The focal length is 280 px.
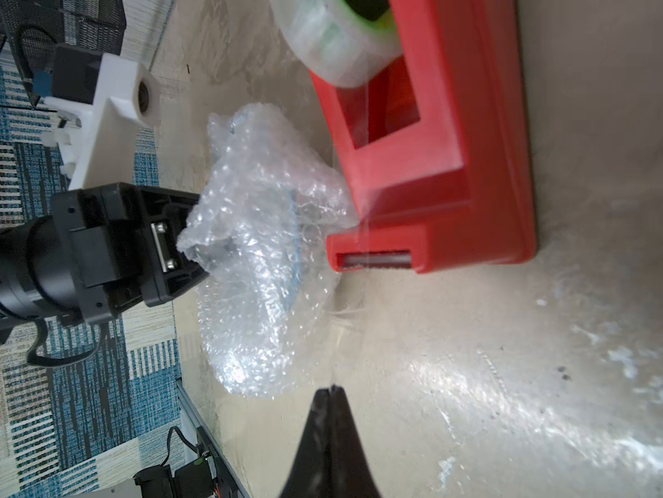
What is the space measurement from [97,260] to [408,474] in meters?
0.22

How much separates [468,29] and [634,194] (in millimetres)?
75

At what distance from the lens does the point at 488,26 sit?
85mm

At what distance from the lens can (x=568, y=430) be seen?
0.11 m

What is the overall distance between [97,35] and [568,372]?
0.54 metres

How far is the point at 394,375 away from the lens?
0.18 m

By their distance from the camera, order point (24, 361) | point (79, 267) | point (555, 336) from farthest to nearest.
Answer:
1. point (24, 361)
2. point (79, 267)
3. point (555, 336)

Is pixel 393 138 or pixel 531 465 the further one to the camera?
pixel 531 465

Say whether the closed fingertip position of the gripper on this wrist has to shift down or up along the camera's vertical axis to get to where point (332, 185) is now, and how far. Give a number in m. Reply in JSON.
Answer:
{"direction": "up", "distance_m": 0.076}

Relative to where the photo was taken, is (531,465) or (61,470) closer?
(531,465)

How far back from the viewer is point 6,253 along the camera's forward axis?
0.522ft

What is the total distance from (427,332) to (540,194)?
0.08 m

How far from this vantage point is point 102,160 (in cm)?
17.8

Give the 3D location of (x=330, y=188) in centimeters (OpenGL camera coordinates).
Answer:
(-0.1, 2.4, -12.1)

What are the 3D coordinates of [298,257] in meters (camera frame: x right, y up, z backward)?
(-0.016, -0.003, -0.133)

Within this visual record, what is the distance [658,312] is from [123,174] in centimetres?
28.2

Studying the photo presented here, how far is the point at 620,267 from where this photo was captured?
0.319 ft

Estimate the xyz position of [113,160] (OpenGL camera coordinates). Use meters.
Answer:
(-0.146, 0.055, -0.185)

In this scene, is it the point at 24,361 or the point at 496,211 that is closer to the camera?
the point at 496,211

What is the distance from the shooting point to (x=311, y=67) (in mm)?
98

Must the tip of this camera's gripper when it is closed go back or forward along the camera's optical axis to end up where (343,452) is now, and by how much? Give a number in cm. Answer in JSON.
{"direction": "back", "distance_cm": 2.8}

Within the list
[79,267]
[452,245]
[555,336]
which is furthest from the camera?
[79,267]

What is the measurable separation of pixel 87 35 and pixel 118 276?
0.38m

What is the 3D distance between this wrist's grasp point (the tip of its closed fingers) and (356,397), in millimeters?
125

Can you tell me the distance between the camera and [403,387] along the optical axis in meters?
0.17

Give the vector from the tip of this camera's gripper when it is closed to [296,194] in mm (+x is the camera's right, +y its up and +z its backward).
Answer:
(-16, 73, -31)

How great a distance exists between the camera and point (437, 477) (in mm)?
162
